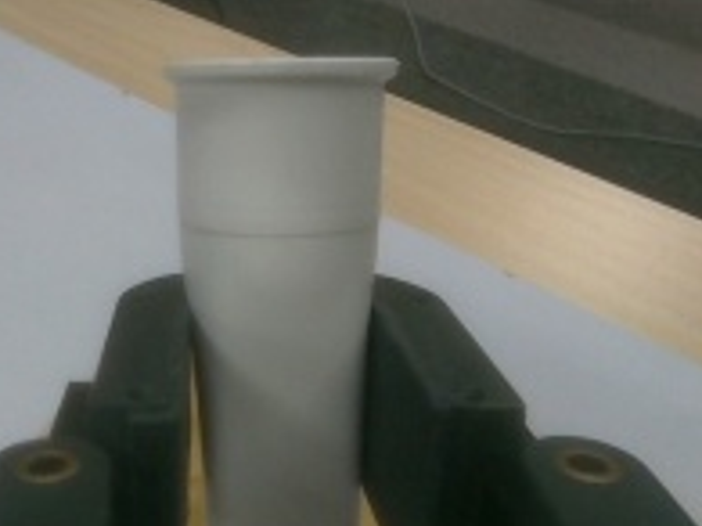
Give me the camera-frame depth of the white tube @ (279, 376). Somewhere near 8.0cm.
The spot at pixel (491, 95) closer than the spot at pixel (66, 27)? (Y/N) N.
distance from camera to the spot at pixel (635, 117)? I'd estimate 162.7cm.
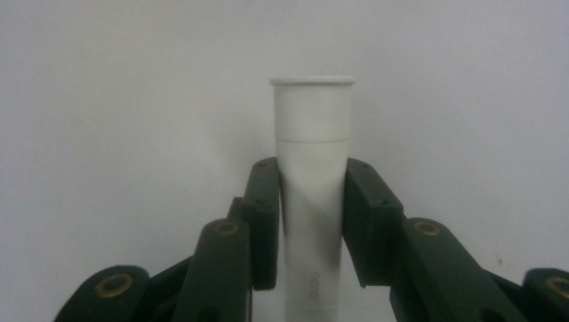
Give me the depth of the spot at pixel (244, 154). Somewhere near 15.7cm.
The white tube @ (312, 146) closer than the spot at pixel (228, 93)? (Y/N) Y.
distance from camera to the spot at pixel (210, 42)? I'd estimate 16.6cm.
